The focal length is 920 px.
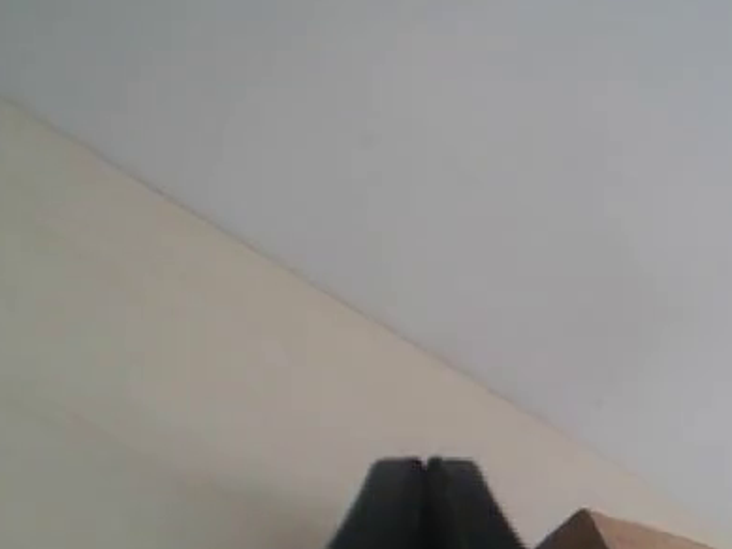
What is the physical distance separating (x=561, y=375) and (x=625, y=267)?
0.379ft

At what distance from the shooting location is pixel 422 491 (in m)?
0.104

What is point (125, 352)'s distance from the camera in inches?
20.40

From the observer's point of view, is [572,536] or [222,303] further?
[222,303]

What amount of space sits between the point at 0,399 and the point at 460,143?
38.2cm

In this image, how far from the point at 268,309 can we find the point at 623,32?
0.321 meters

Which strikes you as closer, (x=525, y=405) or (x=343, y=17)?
(x=343, y=17)

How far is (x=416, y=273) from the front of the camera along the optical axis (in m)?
0.745

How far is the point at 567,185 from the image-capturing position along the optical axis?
71.2 centimetres

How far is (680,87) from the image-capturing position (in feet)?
2.217

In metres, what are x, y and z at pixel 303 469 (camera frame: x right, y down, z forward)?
(-0.036, 0.112, 0.537)

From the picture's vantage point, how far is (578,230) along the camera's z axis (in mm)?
733

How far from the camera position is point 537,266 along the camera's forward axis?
0.747 metres

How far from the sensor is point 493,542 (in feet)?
0.303

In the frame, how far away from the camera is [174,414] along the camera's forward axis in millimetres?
502

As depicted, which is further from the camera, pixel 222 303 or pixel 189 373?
pixel 222 303

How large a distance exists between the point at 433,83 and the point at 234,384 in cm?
26.3

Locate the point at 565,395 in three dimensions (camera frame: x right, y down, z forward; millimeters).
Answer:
(178, 108, 817)

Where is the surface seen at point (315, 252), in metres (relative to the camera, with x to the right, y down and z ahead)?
(-0.040, -0.017, 0.730)

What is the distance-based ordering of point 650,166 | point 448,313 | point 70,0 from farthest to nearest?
1. point 448,313
2. point 650,166
3. point 70,0

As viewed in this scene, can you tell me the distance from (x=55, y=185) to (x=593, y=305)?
429mm

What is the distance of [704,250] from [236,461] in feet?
1.450

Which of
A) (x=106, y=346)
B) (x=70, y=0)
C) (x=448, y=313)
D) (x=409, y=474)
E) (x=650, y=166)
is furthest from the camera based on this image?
(x=448, y=313)
